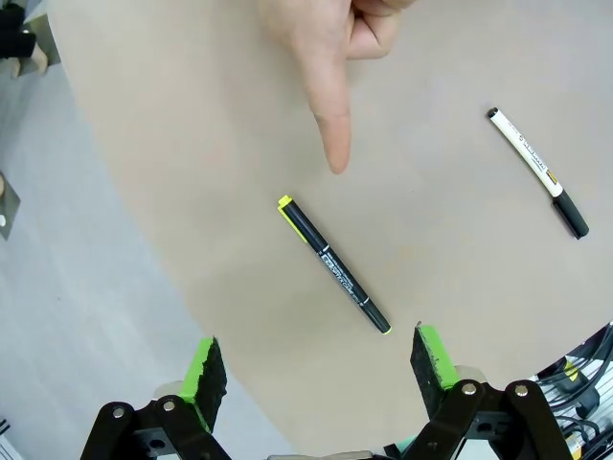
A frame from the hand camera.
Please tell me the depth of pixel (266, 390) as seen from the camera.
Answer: around 29.8 cm
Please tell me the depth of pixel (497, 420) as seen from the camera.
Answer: around 9.0 cm
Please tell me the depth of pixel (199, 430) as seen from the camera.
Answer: around 8.5 cm
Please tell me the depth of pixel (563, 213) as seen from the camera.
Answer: around 23.1 cm
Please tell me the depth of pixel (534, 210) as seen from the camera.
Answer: around 23.8 cm
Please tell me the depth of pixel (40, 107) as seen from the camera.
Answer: around 111.7 cm
